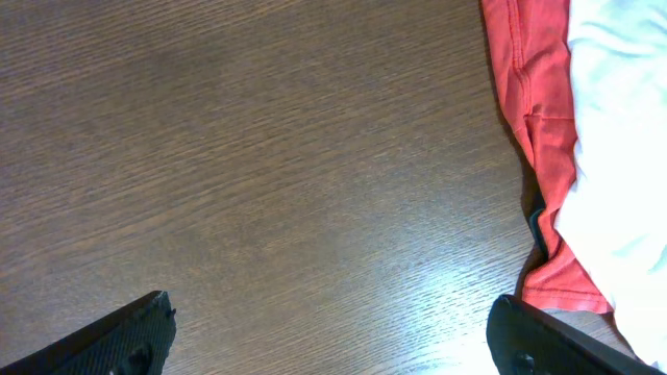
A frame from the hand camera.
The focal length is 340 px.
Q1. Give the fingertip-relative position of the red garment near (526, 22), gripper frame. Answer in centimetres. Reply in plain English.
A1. 13.0 centimetres right, 7.8 centimetres up and 17.8 centimetres forward, relative to the hand.

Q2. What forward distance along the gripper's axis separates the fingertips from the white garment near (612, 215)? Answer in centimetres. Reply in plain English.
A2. Approx. 13.2 centimetres.

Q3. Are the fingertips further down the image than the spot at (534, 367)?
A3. No.

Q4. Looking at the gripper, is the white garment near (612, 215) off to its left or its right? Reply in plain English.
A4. From what I can see, right.

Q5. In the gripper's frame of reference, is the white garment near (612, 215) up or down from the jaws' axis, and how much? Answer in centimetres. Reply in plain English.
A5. The TCP, moving up or down in the gripper frame to center on the white garment near (612, 215), needs to go 4.3 centimetres down.

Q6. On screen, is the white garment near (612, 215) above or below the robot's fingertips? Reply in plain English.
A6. In the frame, the white garment near (612, 215) is above the robot's fingertips.

